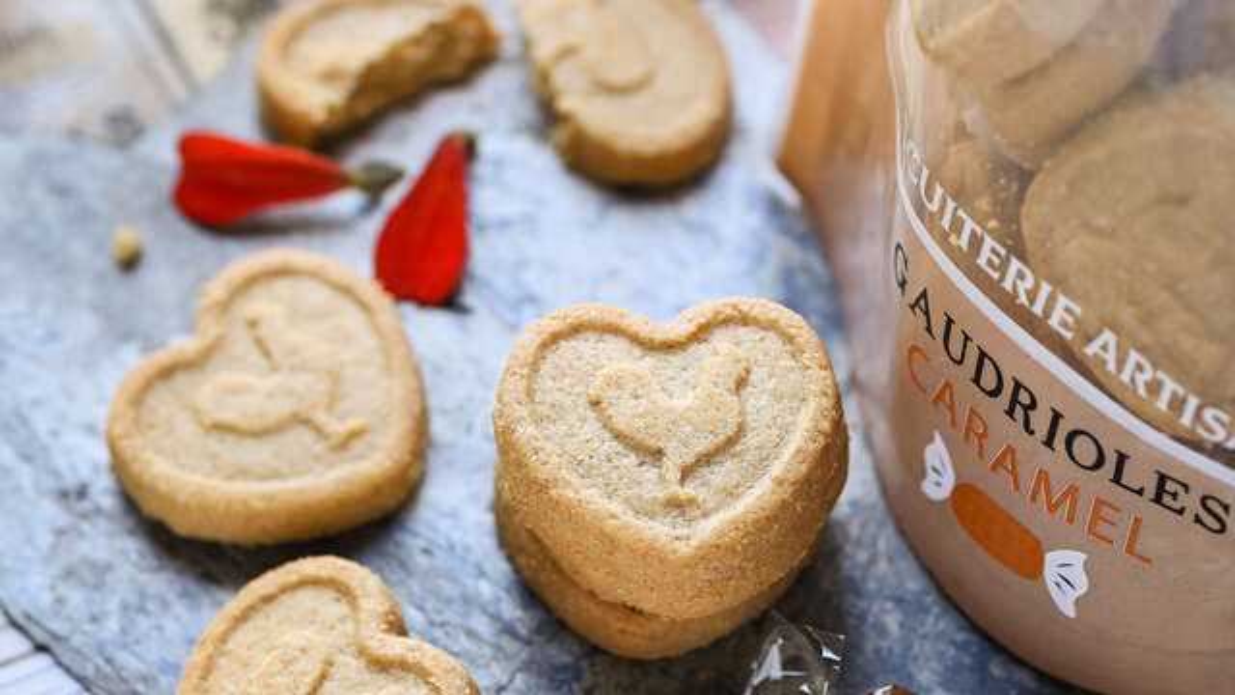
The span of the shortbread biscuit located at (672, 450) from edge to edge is 5.2 cm.
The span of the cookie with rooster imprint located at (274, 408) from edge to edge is 5.1 cm.
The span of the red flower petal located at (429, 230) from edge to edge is 1.5 cm.
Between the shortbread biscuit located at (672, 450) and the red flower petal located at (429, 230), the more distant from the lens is the red flower petal.
